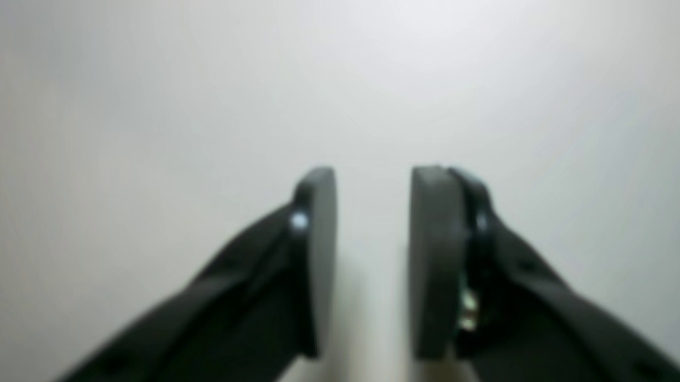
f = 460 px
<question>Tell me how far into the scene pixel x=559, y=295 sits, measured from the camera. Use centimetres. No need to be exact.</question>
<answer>approximately 7 cm</answer>
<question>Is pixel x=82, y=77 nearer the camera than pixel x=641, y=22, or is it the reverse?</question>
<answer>pixel x=641, y=22</answer>
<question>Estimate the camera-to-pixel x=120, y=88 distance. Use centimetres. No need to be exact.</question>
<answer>approximately 17 cm</answer>
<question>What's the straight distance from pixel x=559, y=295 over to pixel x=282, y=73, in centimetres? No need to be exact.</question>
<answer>approximately 12 cm</answer>
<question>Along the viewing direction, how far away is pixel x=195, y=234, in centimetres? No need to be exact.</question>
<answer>approximately 16 cm</answer>
